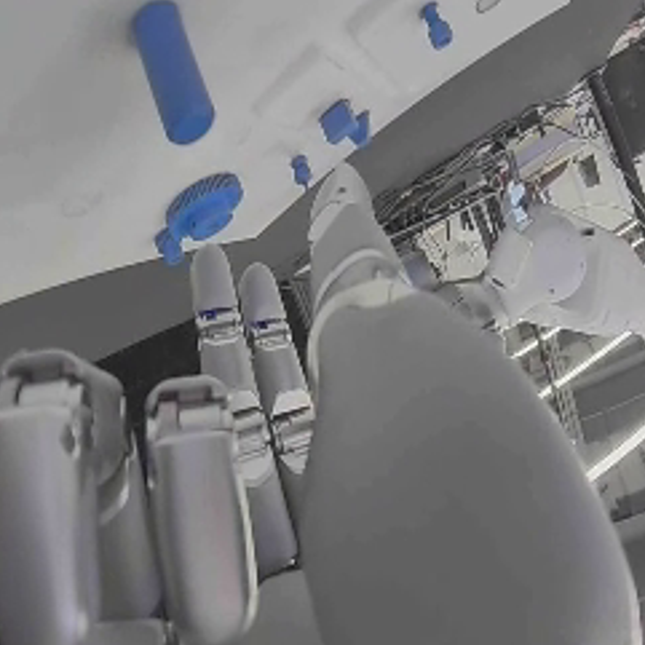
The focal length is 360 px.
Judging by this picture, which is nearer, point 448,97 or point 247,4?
point 247,4

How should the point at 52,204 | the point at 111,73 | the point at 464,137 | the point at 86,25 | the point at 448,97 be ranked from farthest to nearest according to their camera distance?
the point at 464,137 > the point at 448,97 > the point at 52,204 > the point at 111,73 > the point at 86,25

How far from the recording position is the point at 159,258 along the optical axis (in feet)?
1.114

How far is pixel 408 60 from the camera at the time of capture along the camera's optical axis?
225 mm

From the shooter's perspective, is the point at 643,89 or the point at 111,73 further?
the point at 643,89

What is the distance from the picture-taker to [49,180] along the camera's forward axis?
144mm

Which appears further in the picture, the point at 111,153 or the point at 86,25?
the point at 111,153

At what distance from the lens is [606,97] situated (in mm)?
475

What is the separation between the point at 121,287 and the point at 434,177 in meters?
0.568

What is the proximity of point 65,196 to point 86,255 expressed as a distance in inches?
3.03

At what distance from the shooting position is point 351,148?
0.352 meters

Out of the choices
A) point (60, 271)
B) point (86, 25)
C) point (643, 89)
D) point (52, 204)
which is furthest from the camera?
point (643, 89)

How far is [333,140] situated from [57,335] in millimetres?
317

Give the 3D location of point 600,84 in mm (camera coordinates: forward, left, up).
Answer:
(472, -484, 355)

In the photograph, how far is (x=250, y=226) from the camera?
39.7 centimetres

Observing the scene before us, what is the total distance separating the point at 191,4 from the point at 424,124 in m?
0.348

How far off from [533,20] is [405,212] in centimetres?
52.9

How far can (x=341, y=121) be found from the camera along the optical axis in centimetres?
23.6

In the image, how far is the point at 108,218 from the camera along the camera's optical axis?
0.211 metres

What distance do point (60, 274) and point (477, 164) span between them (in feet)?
2.364

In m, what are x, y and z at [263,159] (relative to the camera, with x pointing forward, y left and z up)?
(0.268, 0.047, 0.100)

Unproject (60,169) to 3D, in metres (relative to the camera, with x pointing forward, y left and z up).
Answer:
(0.144, 0.126, 0.059)

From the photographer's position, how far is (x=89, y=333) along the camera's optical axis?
15.51 inches
